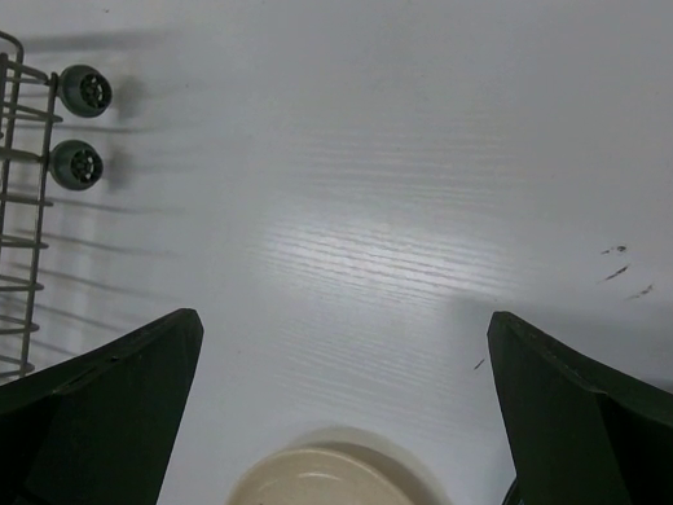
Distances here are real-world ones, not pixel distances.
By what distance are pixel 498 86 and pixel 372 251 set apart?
0.364 ft

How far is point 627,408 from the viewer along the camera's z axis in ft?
0.246

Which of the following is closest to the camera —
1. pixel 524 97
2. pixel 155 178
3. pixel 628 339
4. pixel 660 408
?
pixel 660 408

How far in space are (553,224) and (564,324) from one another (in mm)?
49

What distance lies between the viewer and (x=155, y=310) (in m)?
0.364

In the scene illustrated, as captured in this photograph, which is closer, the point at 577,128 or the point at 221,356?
the point at 577,128

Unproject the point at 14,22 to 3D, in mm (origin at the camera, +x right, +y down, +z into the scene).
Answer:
(-278, -199, 451)

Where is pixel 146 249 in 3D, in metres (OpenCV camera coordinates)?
(-0.136, -0.002, 0.370)

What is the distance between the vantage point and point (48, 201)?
422mm

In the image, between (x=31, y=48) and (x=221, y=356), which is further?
(x=31, y=48)

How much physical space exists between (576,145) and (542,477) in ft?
0.607

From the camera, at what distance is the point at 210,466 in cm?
33.8

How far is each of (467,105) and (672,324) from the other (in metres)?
0.145

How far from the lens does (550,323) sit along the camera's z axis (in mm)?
243

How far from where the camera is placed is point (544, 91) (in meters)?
0.249

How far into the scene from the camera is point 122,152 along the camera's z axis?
38.6cm

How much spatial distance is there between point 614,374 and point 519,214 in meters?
0.170

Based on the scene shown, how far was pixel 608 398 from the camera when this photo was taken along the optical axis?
0.080 m

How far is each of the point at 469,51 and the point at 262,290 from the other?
0.606ft

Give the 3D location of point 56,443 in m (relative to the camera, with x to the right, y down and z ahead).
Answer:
(-0.045, 0.031, 0.083)

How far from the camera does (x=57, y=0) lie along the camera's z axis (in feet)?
1.398

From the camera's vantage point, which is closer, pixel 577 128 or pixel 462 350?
pixel 577 128

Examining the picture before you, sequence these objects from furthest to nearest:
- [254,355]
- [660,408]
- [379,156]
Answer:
[254,355] → [379,156] → [660,408]
